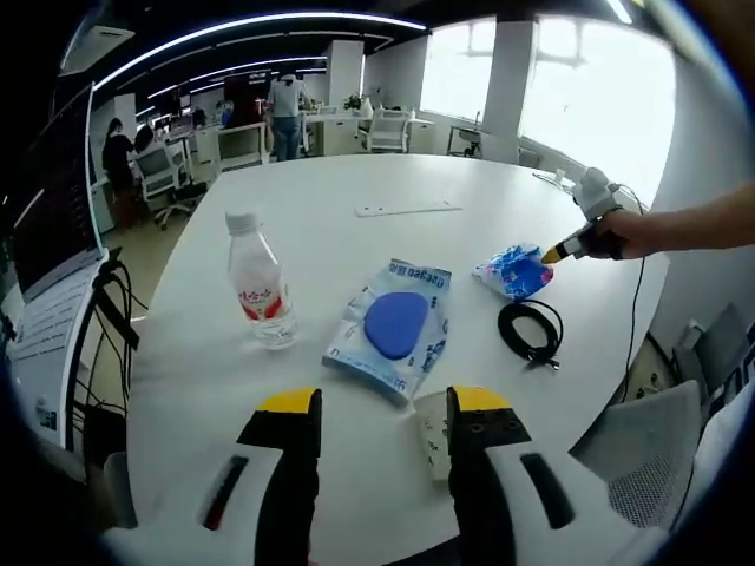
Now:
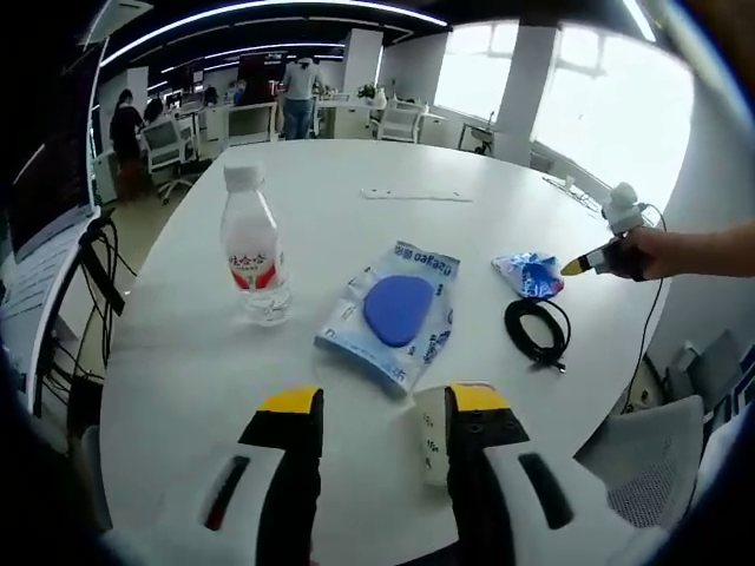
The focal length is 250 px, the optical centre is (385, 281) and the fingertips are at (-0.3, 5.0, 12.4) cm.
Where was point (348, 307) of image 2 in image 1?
[350, 326]
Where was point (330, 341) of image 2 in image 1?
[336, 359]
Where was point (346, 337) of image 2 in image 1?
[349, 355]
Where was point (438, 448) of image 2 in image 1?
[438, 448]
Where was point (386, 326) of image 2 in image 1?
[386, 340]
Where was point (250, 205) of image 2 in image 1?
[253, 246]
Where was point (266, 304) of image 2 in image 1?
[275, 331]
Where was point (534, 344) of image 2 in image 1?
[528, 345]
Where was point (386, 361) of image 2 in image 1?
[387, 373]
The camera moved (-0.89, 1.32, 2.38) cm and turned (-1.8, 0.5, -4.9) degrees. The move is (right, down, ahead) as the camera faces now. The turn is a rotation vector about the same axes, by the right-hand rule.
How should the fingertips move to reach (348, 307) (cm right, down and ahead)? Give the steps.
Same point in image 1: (350, 326)
Lens distortion: small
Corrected for the turn = (350, 326) rotated by (1.8, -0.5, 4.9) degrees = (345, 315)
Parallax in y = 315 - 307 = 8 px, too small to triangulate
Depth ~ 27.5 cm
Right of the camera = (x - centre x) * depth / focal length = (348 - 385) * 27.5 / 250 = -4.1 cm
Down from the camera = (y - centre y) * depth / focal length = (307 - 281) * 27.5 / 250 = 2.9 cm
Offset = (right, down, depth) - fingertips = (-4.1, 2.9, 27.5) - (-0.3, 5.0, 12.4) = (-3.8, -2.1, 15.1) cm
Between the fingers? no
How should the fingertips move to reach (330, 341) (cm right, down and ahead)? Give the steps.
Same point in image 1: (336, 359)
Lens distortion: small
Corrected for the turn = (336, 359) rotated by (1.8, -0.5, 4.9) degrees = (328, 346)
Parallax in y = 346 - 341 = 5 px, too small to triangulate
Depth ~ 22.3 cm
Right of the camera ~ -5.0 cm
Down from the camera ~ 5.6 cm
Offset = (right, down, depth) - fingertips = (-5.0, 5.6, 22.3) - (-0.3, 5.0, 12.4) = (-4.7, 0.6, 9.9) cm
Between the fingers? no
